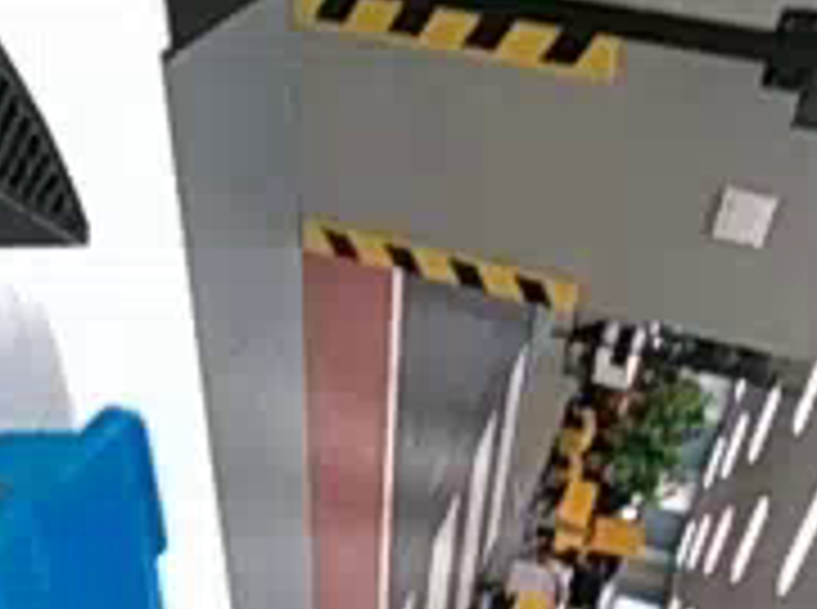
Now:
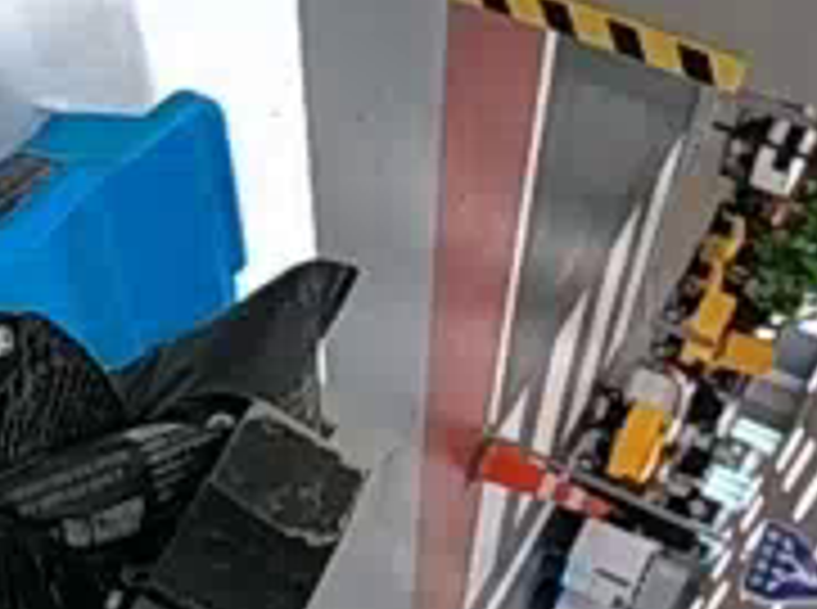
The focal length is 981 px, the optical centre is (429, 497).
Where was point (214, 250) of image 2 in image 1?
[138, 539]
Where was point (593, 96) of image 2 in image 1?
[440, 312]
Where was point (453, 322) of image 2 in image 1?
[334, 541]
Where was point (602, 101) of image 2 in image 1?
[448, 317]
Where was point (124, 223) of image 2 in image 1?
[48, 522]
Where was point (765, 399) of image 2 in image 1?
[638, 575]
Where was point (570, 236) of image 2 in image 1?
[436, 446]
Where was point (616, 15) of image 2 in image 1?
[457, 255]
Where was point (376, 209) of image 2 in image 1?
[256, 442]
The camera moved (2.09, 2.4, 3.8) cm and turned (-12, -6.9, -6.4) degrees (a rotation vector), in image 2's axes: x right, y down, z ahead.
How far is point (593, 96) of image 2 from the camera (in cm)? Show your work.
Match in image 1: (440, 312)
Lens distortion: small
Without the rotation = (440, 312) rotated by (12, 6.9, 6.4) degrees = (598, 94)
Disparity in x = 598 - 593 = 5 px, too small to triangulate
Estimated depth ≈ 425.2 cm
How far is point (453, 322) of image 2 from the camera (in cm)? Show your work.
Match in image 1: (334, 541)
Lens distortion: small
Without the rotation = (334, 541) rotated by (12, 6.9, 6.4) degrees = (459, 330)
Disparity in y = 330 - 322 = 8 px, too small to triangulate
Estimated depth ≈ 388.7 cm
